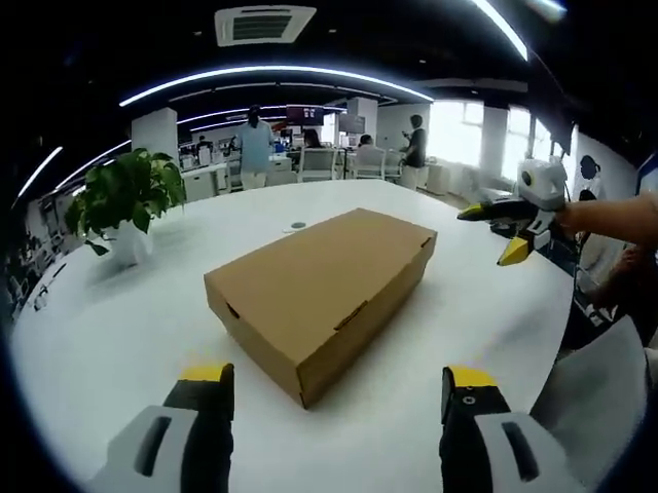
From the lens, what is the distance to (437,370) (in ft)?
0.70

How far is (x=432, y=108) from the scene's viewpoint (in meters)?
3.87

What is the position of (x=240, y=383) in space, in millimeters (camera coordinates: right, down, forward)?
(-107, 125, 193)

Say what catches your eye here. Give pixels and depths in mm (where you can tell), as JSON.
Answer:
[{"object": "small round inset", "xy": [298, 224]}, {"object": "potted green plant", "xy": [125, 205]}, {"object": "round white table", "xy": [123, 318]}, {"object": "closed brown cardboard shoe box", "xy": [324, 288], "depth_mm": 192}]

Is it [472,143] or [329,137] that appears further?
[329,137]

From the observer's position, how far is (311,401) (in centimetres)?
17.8

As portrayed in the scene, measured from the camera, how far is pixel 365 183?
109.0 cm

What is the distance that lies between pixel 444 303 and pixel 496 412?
0.28 m

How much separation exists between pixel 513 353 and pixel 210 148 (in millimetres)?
5768

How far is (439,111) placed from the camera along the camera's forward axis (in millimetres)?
3759

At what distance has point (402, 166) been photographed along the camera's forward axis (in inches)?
130.81

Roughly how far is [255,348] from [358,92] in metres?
6.23

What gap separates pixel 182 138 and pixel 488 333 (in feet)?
24.47

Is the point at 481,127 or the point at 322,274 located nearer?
the point at 322,274

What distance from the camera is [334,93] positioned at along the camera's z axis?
4435 mm

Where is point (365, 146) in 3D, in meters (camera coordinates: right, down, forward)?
(0.404, -1.868, 2.933)

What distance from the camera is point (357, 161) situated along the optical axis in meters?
3.04

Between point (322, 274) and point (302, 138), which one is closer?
point (322, 274)
